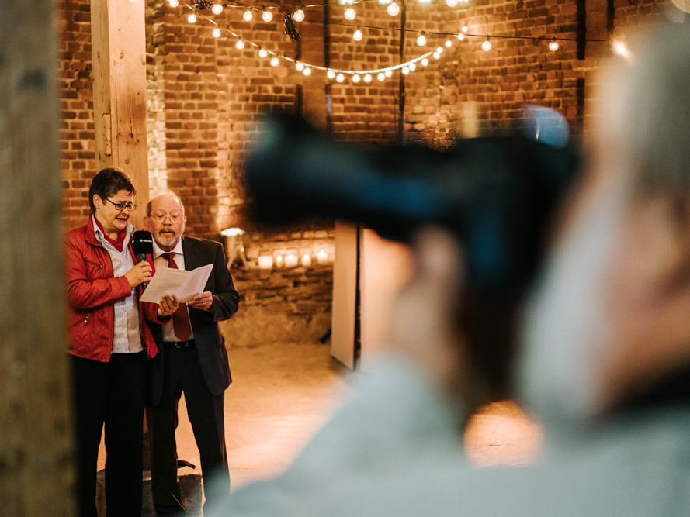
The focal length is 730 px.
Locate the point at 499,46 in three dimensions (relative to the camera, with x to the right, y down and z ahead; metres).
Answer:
(1.58, -2.17, 7.51)

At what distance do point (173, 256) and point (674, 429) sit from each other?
2.48m

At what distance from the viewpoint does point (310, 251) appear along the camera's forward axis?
25.4 ft

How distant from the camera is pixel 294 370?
683cm

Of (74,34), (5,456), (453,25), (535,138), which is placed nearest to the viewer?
(5,456)

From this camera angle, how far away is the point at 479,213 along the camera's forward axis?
1863 mm

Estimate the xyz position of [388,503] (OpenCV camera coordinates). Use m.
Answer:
(0.09, 0.53, 1.59)

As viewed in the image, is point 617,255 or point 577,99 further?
point 577,99

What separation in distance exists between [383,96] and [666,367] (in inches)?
255

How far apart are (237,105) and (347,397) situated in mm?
5519

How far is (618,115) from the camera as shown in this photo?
165 centimetres

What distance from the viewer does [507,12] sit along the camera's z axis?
740 centimetres

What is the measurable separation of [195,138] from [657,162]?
19.1ft

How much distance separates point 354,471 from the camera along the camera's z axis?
174 centimetres

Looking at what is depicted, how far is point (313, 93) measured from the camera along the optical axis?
7.48m

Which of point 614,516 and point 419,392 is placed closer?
point 614,516

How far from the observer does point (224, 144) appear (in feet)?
23.3

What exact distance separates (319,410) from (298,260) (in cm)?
239

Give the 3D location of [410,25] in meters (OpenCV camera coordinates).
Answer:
(0.70, -2.49, 7.82)

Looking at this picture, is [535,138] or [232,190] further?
[232,190]

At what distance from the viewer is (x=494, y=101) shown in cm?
761

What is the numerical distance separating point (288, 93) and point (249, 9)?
0.89 metres

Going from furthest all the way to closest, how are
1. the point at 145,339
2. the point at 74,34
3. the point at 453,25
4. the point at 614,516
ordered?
1. the point at 453,25
2. the point at 74,34
3. the point at 145,339
4. the point at 614,516
